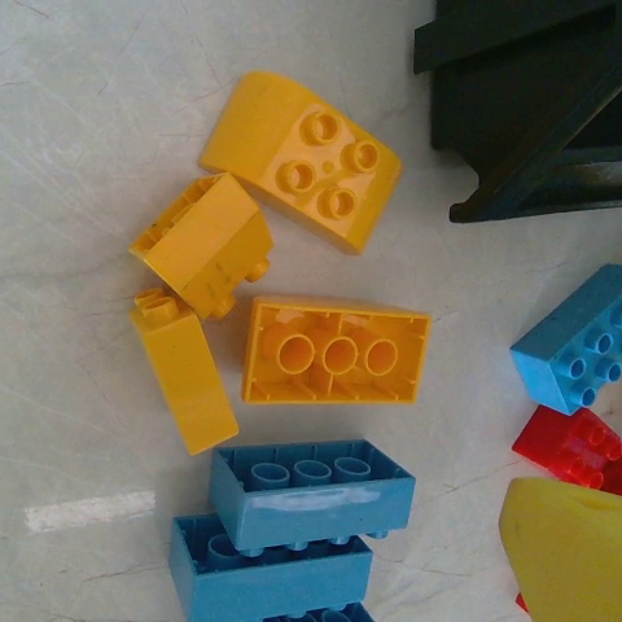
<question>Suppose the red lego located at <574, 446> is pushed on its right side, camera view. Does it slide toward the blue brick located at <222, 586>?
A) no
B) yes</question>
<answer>B)</answer>
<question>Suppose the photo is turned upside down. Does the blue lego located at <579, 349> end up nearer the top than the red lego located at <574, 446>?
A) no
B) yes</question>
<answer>A)</answer>
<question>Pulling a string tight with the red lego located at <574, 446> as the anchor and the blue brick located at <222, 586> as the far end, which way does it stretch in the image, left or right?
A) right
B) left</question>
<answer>B)</answer>
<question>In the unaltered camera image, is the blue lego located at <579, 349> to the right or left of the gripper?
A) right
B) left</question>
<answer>A)</answer>
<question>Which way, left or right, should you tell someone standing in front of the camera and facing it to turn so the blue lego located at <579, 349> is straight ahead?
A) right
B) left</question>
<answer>B)</answer>
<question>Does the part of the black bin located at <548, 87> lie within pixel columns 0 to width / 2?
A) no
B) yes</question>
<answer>A)</answer>
